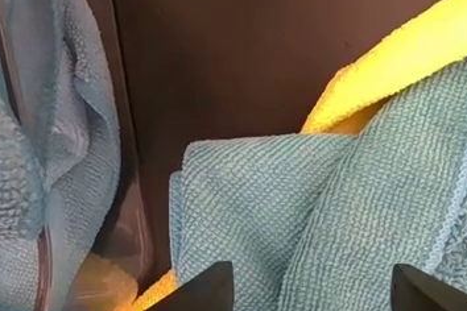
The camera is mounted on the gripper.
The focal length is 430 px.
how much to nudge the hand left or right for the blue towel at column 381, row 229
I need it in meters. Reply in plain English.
The left/right displacement of the blue towel at column 381, row 229 relative to the tool tip is 0.021 meters to the right.
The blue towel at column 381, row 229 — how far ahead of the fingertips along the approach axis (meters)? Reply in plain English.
The blue towel at column 381, row 229 lies ahead of the gripper tips, along the gripper axis, by 0.023 meters.
